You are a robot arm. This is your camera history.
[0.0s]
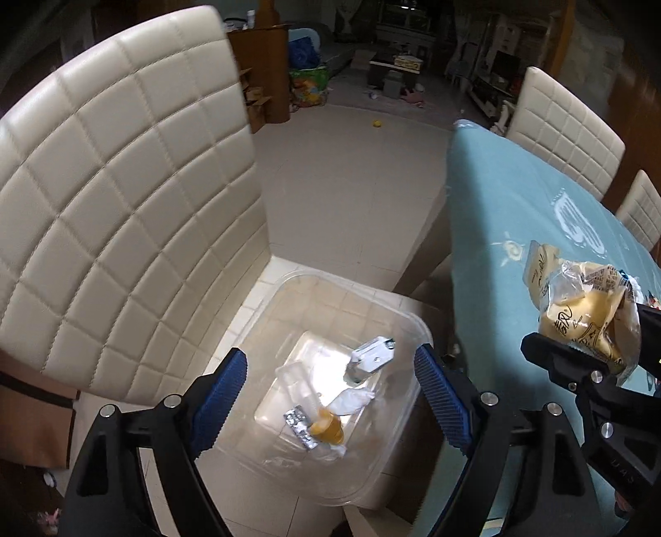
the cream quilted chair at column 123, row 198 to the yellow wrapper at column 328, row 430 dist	0.387 meters.
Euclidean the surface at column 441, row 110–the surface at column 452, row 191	2.902 meters.
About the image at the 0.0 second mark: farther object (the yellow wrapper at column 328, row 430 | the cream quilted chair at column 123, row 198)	The yellow wrapper.
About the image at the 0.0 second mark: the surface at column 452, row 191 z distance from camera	0.352 meters.
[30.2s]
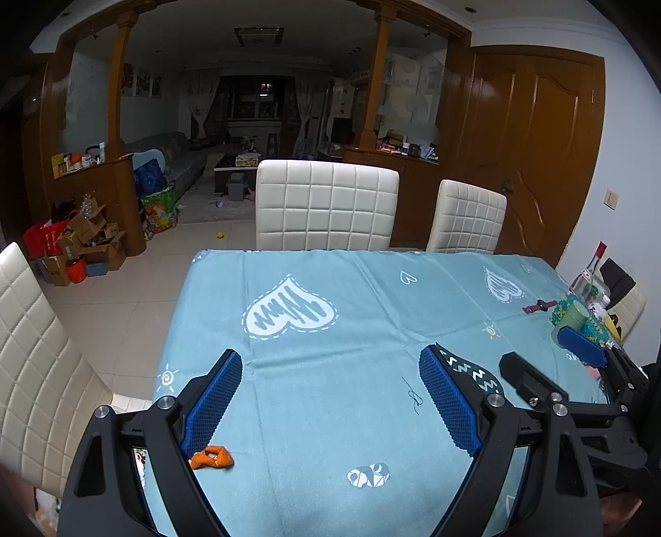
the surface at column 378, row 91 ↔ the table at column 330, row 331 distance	1.926 meters.
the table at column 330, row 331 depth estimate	0.413 meters.
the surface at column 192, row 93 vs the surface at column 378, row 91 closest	The surface at column 378, row 91.
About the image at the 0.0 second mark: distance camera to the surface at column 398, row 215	1.274 meters.
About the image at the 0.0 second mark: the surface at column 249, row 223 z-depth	0.389 meters.
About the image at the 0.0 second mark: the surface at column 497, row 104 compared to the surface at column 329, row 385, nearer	The surface at column 329, row 385.
